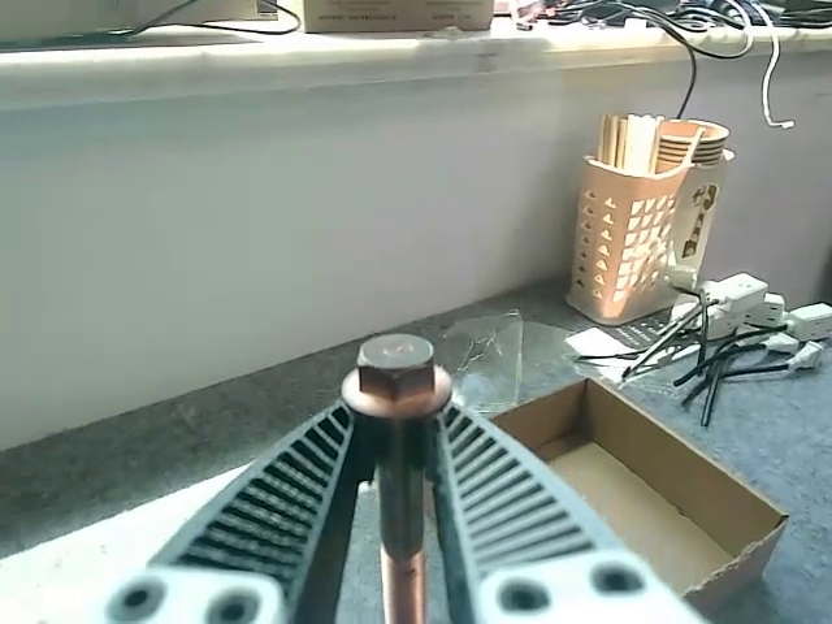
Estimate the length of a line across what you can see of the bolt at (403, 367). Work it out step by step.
Real span ≈ 1.4 cm
Endpoints: (358, 367), (433, 367)
Span in the image = 433 − 358 = 75 px
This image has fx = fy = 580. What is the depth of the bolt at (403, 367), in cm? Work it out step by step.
Depth = focal length × real span ÷ span in the image = 580 × 1.4 ÷ 75 = 10.8 cm
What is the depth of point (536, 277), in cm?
68.9
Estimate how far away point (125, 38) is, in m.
0.376
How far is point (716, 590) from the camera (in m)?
0.307
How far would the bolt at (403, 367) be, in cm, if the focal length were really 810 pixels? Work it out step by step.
Depth = focal length × real span ÷ span in the image = 810 × 1.4 ÷ 75 = 15.1 cm
